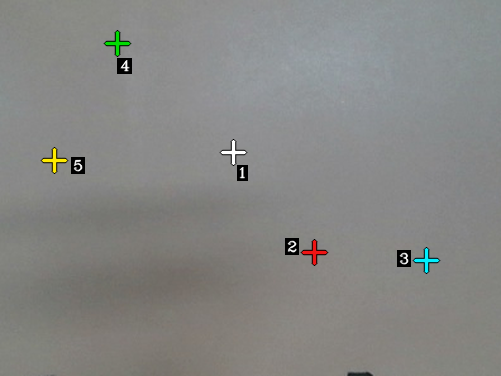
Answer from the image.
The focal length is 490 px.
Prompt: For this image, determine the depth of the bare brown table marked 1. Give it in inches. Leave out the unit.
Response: 24.5

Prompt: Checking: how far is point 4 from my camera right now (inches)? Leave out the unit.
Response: 23.7

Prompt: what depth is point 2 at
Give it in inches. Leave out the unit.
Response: 25.2

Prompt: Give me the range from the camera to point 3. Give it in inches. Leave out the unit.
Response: 25.3

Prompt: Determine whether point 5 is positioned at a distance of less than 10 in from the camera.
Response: no

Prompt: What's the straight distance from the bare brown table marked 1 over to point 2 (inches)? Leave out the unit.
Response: 6.6

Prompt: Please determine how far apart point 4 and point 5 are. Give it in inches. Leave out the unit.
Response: 6.6

